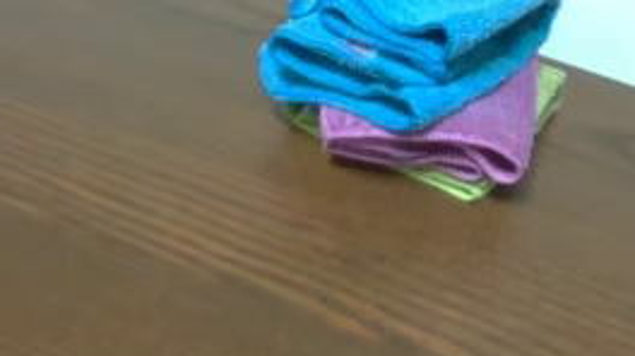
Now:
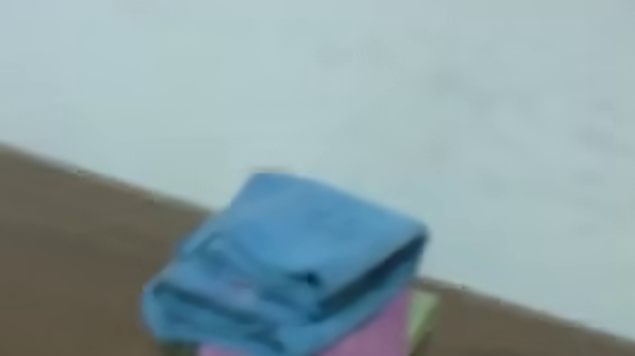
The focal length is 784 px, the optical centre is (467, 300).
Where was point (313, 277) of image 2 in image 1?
[440, 34]
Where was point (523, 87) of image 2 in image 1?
out of view
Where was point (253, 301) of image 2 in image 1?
[375, 59]
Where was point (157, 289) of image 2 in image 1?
[274, 46]
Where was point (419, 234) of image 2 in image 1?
out of view
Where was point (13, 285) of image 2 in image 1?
[127, 50]
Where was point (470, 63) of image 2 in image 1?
out of view
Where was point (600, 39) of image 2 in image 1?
out of view
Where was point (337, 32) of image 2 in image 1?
out of view
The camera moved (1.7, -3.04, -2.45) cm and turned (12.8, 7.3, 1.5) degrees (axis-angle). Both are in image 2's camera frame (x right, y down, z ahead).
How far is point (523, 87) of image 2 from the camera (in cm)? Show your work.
In image 1: out of view, so can't triangulate
Estimated depth ≈ 62.2 cm
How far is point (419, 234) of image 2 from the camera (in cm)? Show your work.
In image 1: out of view, so can't triangulate
Estimated depth ≈ 50.7 cm
